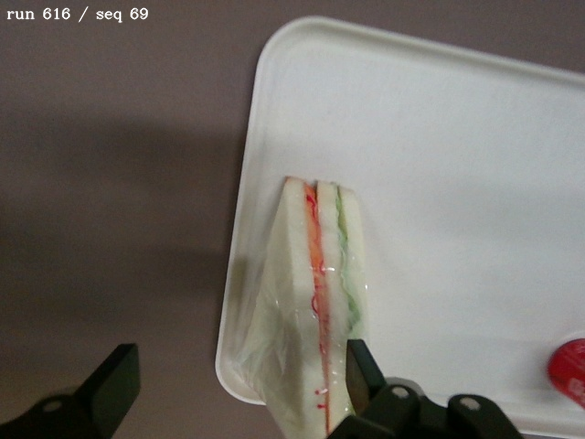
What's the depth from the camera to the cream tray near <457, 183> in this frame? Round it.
25 centimetres.

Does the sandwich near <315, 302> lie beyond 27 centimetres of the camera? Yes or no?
No.

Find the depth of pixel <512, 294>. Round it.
Roughly 27 centimetres from the viewpoint.

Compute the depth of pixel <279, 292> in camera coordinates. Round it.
Around 21 centimetres.

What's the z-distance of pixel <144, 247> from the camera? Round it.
25 centimetres, roughly.

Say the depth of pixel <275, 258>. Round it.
Approximately 22 centimetres.

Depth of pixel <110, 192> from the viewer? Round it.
Approximately 24 centimetres.

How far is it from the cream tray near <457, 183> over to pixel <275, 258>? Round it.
About 14 centimetres apart.

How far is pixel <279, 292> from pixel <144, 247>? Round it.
They're about 11 centimetres apart.

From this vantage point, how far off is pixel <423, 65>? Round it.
About 22 centimetres from the camera.

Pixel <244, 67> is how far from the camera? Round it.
Looks like 22 centimetres.

